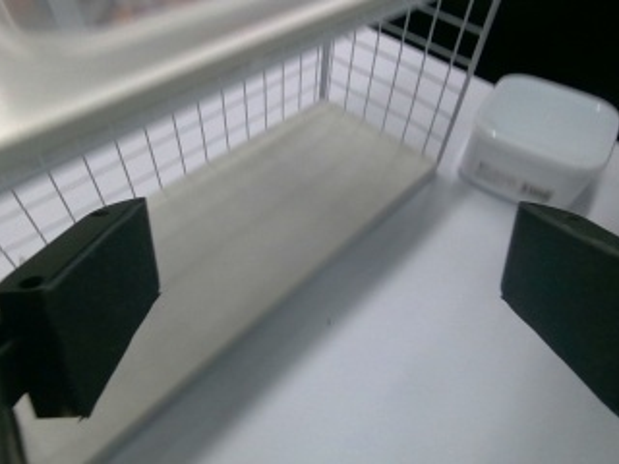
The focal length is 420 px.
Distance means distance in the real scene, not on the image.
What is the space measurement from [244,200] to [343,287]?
0.373ft

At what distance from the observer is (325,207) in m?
0.363

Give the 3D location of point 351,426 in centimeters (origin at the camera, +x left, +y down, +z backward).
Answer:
(-2.6, 12.2, -26.2)

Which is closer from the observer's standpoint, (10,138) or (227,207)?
(10,138)

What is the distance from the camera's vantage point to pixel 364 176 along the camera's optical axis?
1.285 feet

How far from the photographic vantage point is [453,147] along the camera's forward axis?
17.80 inches

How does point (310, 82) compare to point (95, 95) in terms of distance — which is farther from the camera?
point (310, 82)

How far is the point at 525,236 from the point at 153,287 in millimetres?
85

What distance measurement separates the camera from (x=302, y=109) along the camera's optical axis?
458 mm

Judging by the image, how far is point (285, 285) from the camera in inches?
12.26

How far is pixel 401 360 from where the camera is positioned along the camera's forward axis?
293mm

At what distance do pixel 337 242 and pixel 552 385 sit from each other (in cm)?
18.1

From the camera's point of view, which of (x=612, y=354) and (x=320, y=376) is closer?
(x=612, y=354)

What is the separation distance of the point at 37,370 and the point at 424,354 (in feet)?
0.884

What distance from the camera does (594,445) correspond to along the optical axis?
265mm

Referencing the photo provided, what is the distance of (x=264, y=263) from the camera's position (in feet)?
1.056

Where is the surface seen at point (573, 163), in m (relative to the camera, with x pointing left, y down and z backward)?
(-0.216, -0.056, -0.346)

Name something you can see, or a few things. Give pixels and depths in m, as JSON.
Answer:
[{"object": "small white lidded box", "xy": [540, 136], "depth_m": 0.364}]
